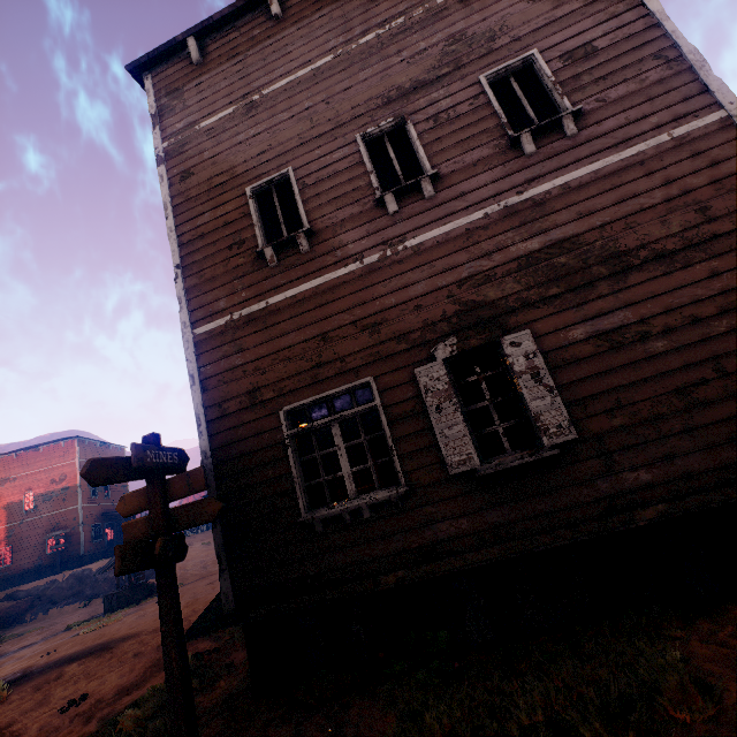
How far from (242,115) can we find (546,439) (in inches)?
288

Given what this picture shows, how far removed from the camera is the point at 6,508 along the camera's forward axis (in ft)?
103

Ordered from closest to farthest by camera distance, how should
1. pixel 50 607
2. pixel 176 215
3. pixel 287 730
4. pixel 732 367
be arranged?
1. pixel 287 730
2. pixel 732 367
3. pixel 176 215
4. pixel 50 607

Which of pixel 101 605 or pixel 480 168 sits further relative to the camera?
pixel 101 605

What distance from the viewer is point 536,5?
18.3 feet

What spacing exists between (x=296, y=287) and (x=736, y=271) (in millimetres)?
5405

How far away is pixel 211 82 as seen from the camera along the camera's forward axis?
7055 mm

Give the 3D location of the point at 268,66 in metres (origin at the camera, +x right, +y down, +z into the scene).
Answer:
(-1.83, -5.55, 6.76)

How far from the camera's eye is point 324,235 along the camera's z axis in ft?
18.5

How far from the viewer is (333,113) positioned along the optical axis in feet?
20.0

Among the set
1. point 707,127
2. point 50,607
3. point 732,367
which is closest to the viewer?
point 732,367

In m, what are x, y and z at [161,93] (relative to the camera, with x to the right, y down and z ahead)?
(-4.12, -5.48, 7.35)

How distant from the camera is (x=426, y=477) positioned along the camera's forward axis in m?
4.49

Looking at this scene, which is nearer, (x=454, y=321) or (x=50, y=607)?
(x=454, y=321)

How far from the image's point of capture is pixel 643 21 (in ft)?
16.7

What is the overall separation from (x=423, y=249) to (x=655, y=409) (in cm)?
338

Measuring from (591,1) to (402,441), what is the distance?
22.6 feet

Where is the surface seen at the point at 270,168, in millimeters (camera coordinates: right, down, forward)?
(-1655, -3359, 6195)

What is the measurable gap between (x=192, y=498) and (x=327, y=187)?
239ft

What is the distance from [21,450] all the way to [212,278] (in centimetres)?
4001

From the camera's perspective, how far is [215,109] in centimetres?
685

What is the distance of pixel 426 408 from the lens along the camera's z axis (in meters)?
4.66

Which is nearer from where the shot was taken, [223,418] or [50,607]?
[223,418]
